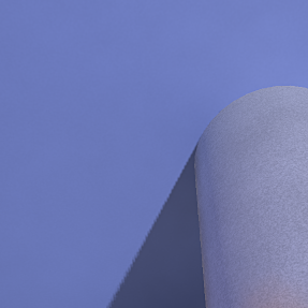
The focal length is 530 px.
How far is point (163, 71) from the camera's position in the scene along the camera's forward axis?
0.488 ft

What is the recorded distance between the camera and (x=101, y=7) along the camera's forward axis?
0.454ft

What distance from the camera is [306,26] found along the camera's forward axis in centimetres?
14.6

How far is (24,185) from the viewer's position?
164mm

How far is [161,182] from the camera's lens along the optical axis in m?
0.168

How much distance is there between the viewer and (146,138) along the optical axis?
0.159 m

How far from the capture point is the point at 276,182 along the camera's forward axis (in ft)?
0.368

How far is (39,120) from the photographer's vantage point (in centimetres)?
15.3

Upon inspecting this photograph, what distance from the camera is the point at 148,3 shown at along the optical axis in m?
0.139
